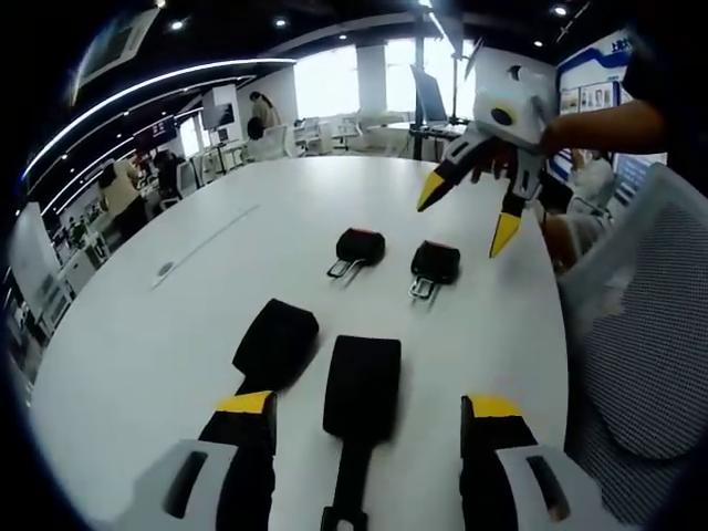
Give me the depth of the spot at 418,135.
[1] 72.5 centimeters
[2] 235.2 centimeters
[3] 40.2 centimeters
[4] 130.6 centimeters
1

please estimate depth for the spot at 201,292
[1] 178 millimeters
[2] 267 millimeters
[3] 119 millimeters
2

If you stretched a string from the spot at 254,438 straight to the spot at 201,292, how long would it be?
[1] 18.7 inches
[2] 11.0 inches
2

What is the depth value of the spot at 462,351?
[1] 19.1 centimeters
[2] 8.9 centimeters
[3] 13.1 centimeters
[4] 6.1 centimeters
1

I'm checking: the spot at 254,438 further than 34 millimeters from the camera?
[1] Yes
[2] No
1

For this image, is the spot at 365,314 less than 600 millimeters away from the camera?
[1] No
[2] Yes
2

